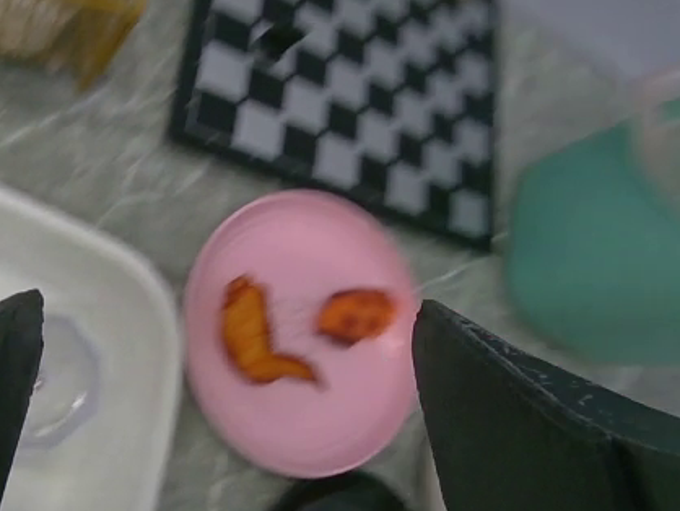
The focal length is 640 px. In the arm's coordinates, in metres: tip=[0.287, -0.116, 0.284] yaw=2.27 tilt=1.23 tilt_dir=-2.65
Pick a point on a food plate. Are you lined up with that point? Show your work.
Food plate: at (303, 422)
Where the gripper would land if lowered vertically: (13, 379)
Error right in the picture ≈ 0.198 m
Error up in the picture ≈ -0.020 m
Picture right, in the arm's axes = (cos(yaw), sin(yaw)) = (cos(2.27), sin(2.27)) = (-0.644, 0.765)
Picture up, in the arm's axes = (-sin(yaw), cos(yaw)) = (-0.765, -0.644)
Move = error right × picture right + error up × picture up = 0.198 × (-0.644, 0.765) + (-0.020) × (-0.765, -0.644) = (-0.112, 0.164) m
Goal = tip + move = (0.287, -0.116) + (-0.112, 0.164) = (0.175, 0.048) m
Distance to move = √((-0.112)² + 0.164²) = 0.199 m
Lined up (within 0.02 m)? 0.199 ≥ 0.02, so no
